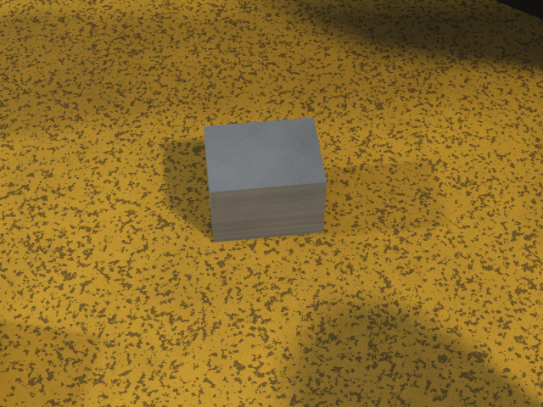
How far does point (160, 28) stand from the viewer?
17.43 inches

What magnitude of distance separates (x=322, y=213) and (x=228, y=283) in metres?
0.047

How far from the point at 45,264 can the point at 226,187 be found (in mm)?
81

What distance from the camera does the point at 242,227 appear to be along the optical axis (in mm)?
354

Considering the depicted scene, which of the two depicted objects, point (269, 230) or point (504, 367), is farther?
point (269, 230)

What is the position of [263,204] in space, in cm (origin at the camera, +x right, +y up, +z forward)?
(-0.3, -0.1, 34.4)

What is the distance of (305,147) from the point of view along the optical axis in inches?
13.74

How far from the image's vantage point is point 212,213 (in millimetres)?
344

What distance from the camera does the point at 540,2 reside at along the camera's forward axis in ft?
1.420

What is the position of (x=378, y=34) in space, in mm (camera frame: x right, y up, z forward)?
(54, 85, 441)

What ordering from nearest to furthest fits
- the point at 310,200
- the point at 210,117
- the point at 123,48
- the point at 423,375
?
the point at 423,375
the point at 310,200
the point at 210,117
the point at 123,48

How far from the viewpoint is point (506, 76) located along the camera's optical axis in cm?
42.2

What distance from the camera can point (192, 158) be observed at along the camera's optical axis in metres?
0.388

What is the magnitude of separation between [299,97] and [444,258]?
108mm

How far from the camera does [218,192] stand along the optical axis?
0.335 metres

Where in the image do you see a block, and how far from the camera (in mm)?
(265, 179), 339 mm

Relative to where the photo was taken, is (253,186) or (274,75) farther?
(274,75)

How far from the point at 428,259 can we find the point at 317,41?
5.40 inches
